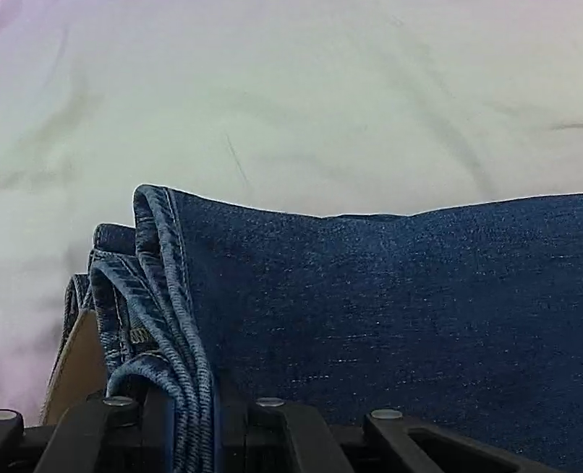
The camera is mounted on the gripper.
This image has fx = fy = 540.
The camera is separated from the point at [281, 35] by 13.2 in.
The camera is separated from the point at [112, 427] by 3.7 in.
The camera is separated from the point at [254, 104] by 11.8 in.
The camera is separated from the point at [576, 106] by 12.6 in.
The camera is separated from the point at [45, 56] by 12.4 in.
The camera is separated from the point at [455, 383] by 6.6 in.
